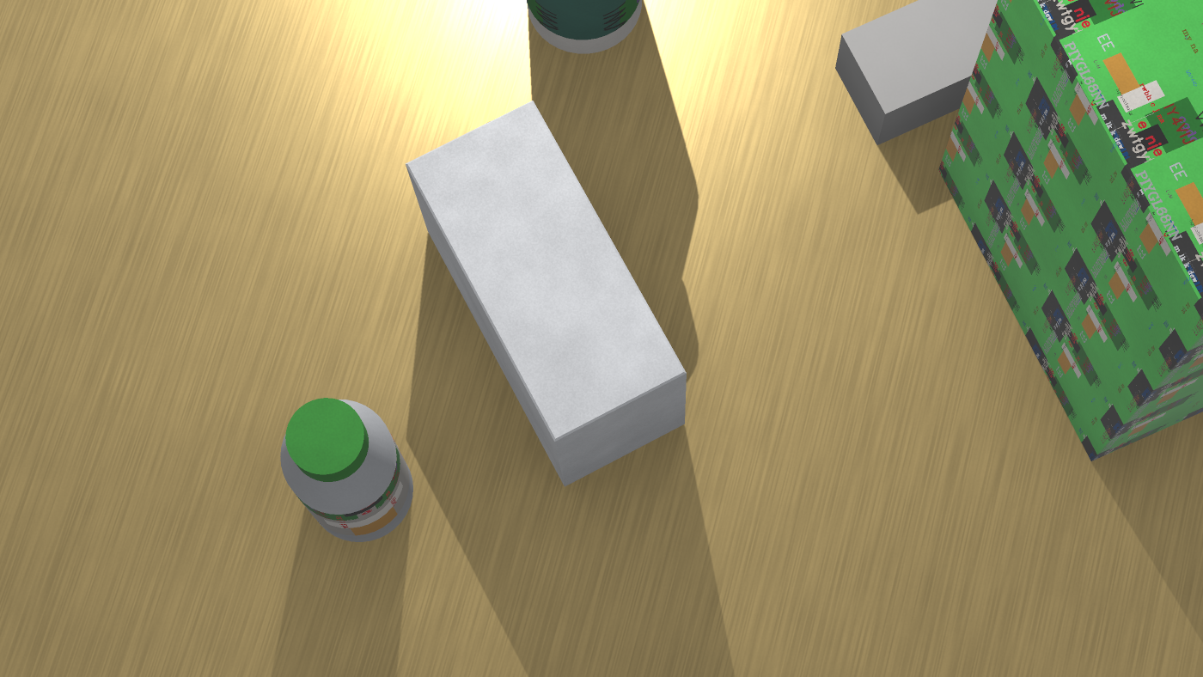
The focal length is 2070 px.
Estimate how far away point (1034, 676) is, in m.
0.848
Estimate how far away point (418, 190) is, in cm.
83.7
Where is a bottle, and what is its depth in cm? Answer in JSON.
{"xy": [346, 469], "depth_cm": 78.4}
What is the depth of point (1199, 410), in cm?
86.8
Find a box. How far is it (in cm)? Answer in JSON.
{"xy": [550, 292], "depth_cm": 81.4}
